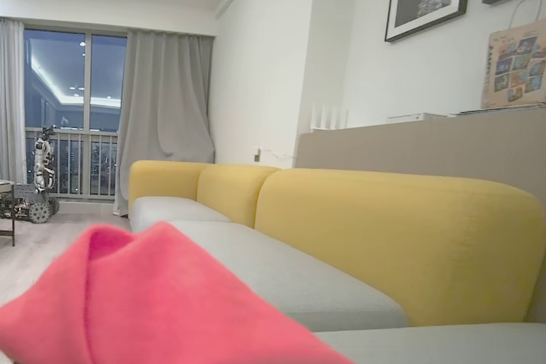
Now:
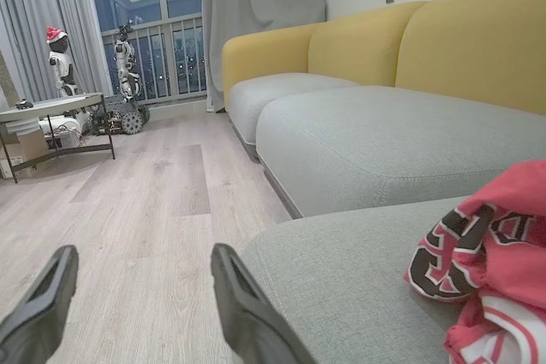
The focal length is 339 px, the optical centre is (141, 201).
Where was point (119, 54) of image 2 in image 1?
[38, 150]
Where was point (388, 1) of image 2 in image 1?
[255, 160]
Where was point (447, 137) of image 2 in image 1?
[271, 280]
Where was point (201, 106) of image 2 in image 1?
[108, 208]
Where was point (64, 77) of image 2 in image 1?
out of view
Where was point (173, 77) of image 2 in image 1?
[86, 179]
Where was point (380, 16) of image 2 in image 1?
[247, 171]
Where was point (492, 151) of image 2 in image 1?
[297, 296]
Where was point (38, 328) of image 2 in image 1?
on the gripper
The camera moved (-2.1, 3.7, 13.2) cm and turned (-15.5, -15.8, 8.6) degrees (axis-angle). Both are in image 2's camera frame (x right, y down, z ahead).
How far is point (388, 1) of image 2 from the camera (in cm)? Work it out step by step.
Same point in image 1: (255, 160)
Lens distortion: too large to triangulate
Depth ≈ 196.2 cm
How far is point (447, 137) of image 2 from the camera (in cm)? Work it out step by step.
Same point in image 1: (271, 280)
Lens distortion: too large to triangulate
Depth ≈ 70.4 cm
